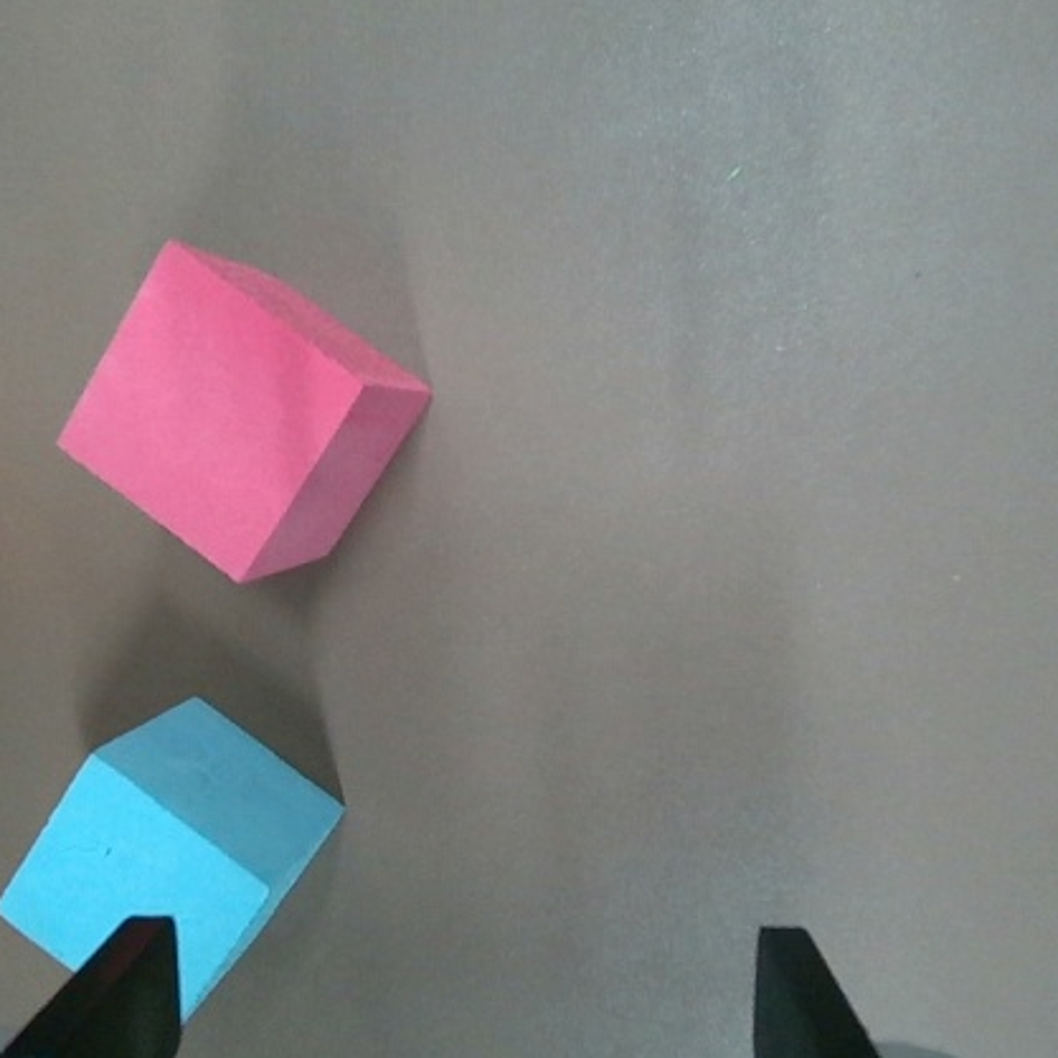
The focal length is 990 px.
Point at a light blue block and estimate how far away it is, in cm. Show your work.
Pixel: (171, 856)
Edges: (68, 784), (259, 927)
Size in the image = √((259 − 68)² + (927 − 784)²) = 239 px
Actual size ≈ 6.4 cm
Depth = focal length × actual size / size in the image = 990 × 6.4 / 239 = 26.5 cm
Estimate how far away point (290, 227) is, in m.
0.287
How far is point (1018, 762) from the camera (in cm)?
28.0
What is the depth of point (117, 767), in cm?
26.2
